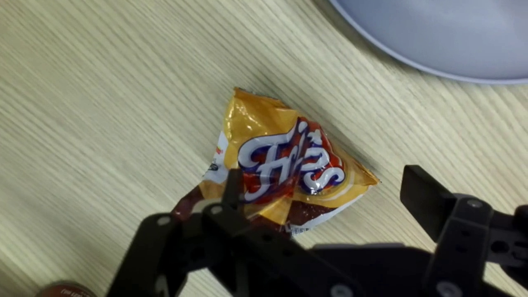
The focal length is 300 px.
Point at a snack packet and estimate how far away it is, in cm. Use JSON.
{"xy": [305, 180], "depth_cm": 17.2}
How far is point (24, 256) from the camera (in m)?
0.236
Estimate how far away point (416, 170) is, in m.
0.150
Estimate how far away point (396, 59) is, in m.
0.193
